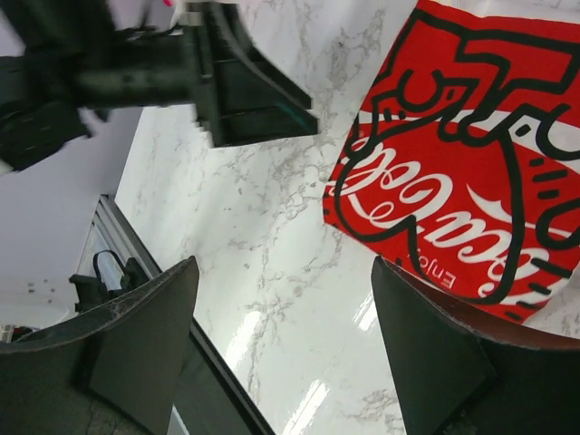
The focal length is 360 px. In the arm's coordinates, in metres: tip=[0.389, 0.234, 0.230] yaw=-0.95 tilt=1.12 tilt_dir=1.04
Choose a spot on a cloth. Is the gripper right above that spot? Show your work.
Cloth: pixel (456, 178)
Going straight down, the gripper lands at: (426, 261)
Error right in the picture ≈ 0.028 m
Error up in the picture ≈ 0.063 m
Picture right, in the arm's axes = (cos(yaw), sin(yaw)) = (cos(-0.95), sin(-0.95)) = (0.582, -0.813)
Picture up, in the arm's axes = (-sin(yaw), cos(yaw)) = (0.813, 0.582)
Move = error right × picture right + error up × picture up = 0.028 × (0.582, -0.813) + 0.063 × (0.813, 0.582) = (0.068, 0.014) m
Goal = tip + move = (0.389, 0.234) + (0.068, 0.014) = (0.457, 0.248) m
Length of the move = √(0.068² + 0.014²) = 0.069 m
Lined up (within 0.02 m)? 0.069 ≥ 0.02, so no
